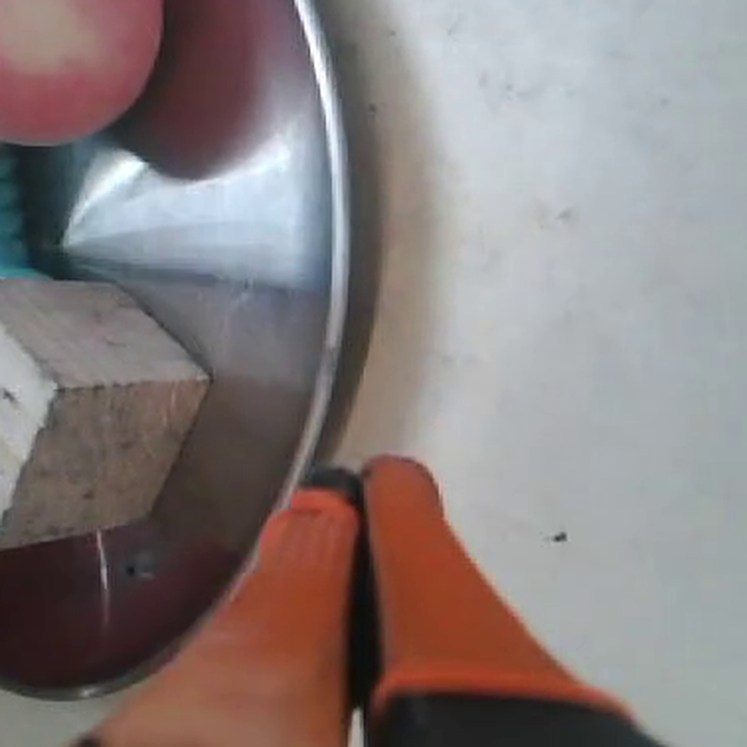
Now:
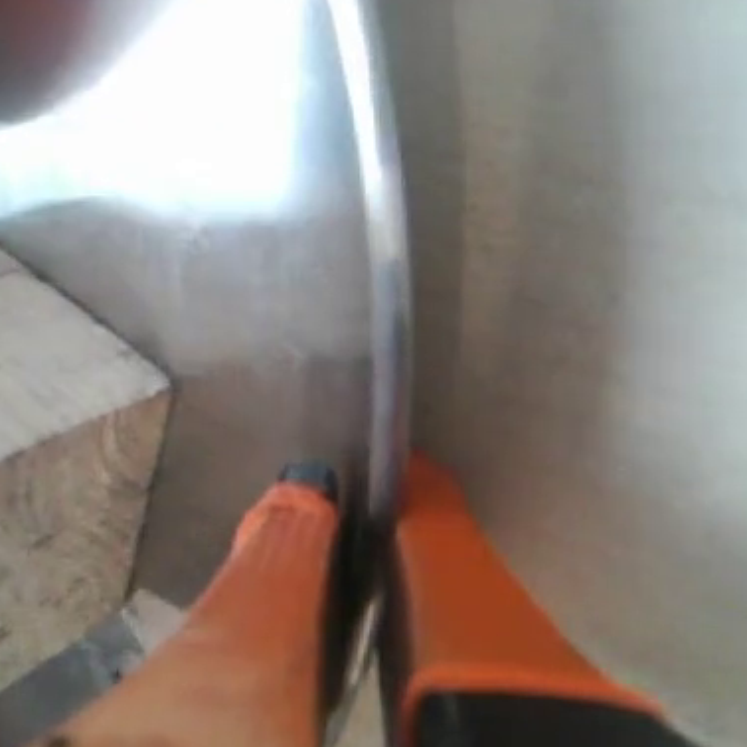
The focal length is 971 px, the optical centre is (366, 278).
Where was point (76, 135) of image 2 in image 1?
out of view
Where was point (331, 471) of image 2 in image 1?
on the gripper
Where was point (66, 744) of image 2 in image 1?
on the gripper
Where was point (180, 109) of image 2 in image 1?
out of view
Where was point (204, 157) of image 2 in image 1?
out of view
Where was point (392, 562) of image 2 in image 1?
on the gripper
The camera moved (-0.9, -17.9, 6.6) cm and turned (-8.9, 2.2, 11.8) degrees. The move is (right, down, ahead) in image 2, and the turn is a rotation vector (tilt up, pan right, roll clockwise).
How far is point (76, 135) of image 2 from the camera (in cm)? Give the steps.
Same point in image 1: out of view, so can't triangulate
Depth ≈ 13.3 cm
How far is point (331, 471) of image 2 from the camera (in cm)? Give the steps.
Same point in image 1: it moves with the camera, so can't triangulate
Depth ≈ 11.3 cm
